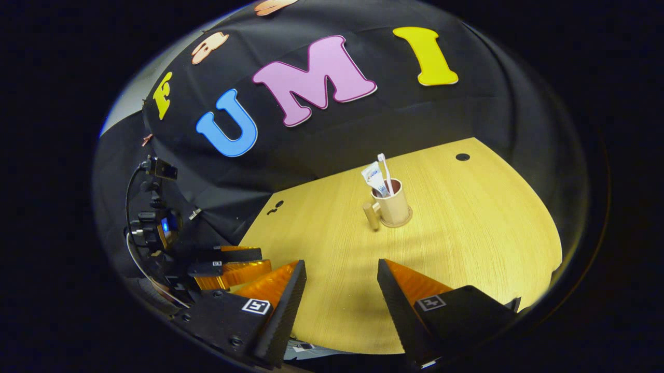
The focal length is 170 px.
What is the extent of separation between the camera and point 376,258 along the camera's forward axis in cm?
34.8

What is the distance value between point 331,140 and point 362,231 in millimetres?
405

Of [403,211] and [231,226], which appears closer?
[403,211]

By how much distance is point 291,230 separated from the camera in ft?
1.88

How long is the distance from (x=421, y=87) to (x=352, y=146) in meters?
0.39

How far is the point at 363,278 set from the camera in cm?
31.6

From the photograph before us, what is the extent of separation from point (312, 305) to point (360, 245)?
0.22 metres

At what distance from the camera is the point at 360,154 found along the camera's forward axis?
2.190 feet

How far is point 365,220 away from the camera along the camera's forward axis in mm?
468

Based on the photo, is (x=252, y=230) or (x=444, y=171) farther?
(x=252, y=230)

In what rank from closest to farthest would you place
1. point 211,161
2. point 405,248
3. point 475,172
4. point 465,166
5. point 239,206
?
point 405,248, point 475,172, point 465,166, point 211,161, point 239,206

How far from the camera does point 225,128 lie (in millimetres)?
561

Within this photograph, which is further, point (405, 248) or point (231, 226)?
point (231, 226)

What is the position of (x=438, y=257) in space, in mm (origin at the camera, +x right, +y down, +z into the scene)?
(217, 157, 269)

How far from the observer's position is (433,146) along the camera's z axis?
1.953 ft

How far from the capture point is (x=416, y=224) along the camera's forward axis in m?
0.37

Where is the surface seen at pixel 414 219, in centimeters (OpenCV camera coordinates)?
(20.5, 8.4, 38.5)

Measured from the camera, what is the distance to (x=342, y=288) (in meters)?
0.32

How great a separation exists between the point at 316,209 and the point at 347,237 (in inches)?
8.17

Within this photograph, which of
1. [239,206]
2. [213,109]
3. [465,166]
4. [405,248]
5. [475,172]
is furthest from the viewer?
[239,206]

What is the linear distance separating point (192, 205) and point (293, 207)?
2.371 ft

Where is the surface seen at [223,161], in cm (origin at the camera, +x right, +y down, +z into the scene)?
(-55.3, -16.5, 69.7)

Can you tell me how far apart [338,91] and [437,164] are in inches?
17.61
